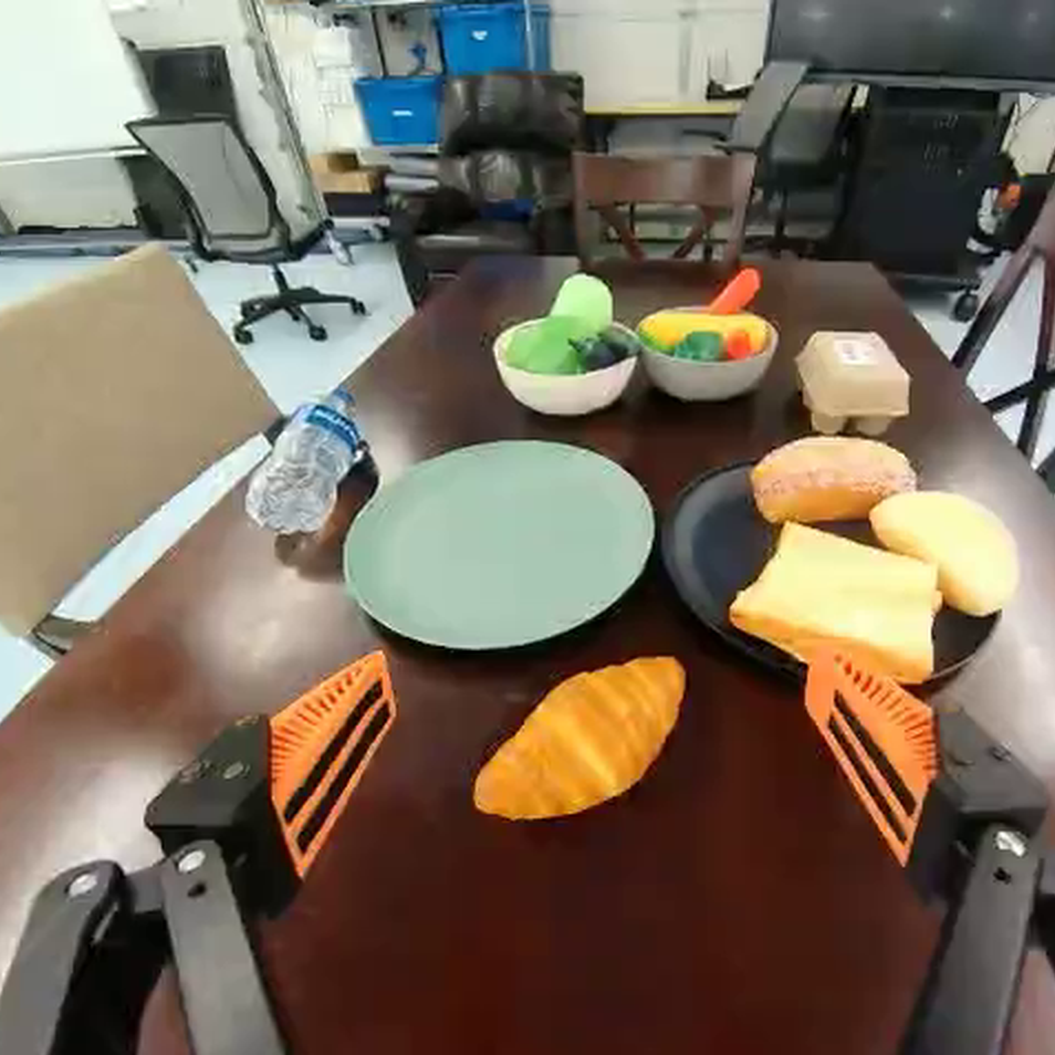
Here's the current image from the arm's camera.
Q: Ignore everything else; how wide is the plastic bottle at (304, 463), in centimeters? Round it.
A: around 6 centimeters
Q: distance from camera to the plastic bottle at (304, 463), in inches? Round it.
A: around 18 inches
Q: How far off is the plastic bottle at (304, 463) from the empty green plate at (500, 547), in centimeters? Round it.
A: around 18 centimeters
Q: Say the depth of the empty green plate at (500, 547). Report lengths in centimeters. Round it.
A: around 45 centimeters
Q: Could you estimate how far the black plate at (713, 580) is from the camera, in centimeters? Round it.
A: around 41 centimeters
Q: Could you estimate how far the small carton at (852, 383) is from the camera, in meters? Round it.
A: around 0.53 meters
